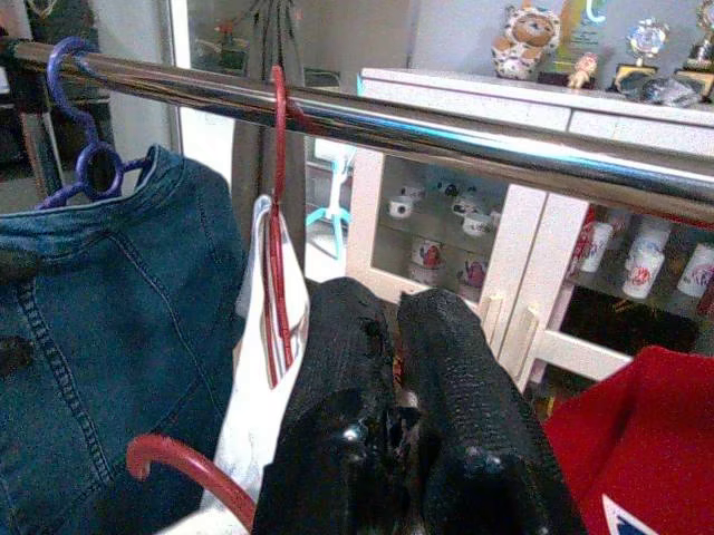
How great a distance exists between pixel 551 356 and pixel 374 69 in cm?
62.1

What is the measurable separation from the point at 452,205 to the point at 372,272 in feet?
0.740

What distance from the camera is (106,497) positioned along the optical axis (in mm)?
343

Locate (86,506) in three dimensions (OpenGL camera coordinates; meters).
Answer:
(-0.203, -0.182, -0.331)

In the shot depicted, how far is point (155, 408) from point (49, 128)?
0.828ft

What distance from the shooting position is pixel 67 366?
0.312 m

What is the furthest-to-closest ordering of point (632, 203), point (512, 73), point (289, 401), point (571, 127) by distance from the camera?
point (512, 73)
point (571, 127)
point (632, 203)
point (289, 401)

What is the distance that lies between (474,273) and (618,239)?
26.1 centimetres

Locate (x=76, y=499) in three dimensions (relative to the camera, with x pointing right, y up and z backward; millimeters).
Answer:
(-206, -173, -324)

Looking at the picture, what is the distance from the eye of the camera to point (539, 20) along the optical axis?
0.931 meters

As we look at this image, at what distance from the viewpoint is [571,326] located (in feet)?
2.761

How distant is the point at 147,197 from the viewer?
0.350 meters

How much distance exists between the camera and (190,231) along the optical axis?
39.9 cm

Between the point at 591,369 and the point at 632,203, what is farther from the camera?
the point at 591,369

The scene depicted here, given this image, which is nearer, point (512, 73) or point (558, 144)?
point (558, 144)

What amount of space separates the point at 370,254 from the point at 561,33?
2.015 ft

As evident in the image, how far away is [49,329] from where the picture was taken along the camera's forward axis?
29.9 cm

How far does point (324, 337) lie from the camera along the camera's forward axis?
0.075 meters

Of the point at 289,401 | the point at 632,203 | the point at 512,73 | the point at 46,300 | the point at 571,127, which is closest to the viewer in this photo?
the point at 289,401

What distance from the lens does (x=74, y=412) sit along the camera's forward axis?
0.319 metres

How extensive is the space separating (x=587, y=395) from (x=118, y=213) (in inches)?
13.86

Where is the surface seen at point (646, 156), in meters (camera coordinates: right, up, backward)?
(0.088, 0.032, -0.138)

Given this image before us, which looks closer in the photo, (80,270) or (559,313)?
(80,270)
